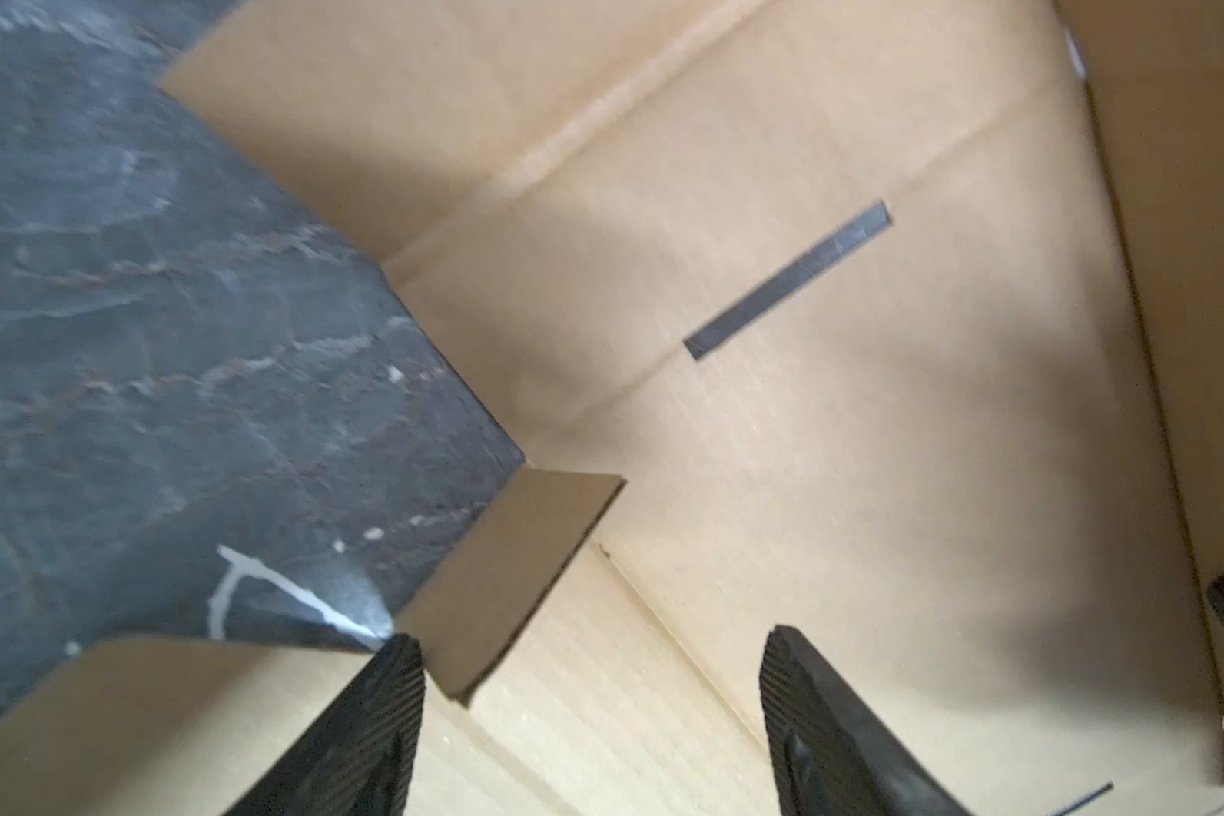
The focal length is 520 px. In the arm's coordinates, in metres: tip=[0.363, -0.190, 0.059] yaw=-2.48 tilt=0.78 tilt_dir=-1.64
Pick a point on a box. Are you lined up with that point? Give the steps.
Box: at (962, 451)
Going straight down, the gripper lands at: (521, 621)
Gap right in the picture ≈ 0.111 m
Gap up in the picture ≈ 0.034 m
Picture right, in the arm's axes = (cos(yaw), sin(yaw)) = (cos(-2.48), sin(-2.48)) = (-0.789, -0.614)
Picture up, in the arm's axes = (-sin(yaw), cos(yaw)) = (0.614, -0.789)
Move = gap right × picture right + gap up × picture up = 0.111 × (-0.789, -0.614) + 0.034 × (0.614, -0.789) = (-0.067, -0.095) m
New position = tip + move = (0.363, -0.190) + (-0.067, -0.095) = (0.296, -0.285) m
Distance to move = √((-0.067)² + (-0.095)²) = 0.116 m
Lined up (within 0.02 m)? 0.116 ≥ 0.02, so no
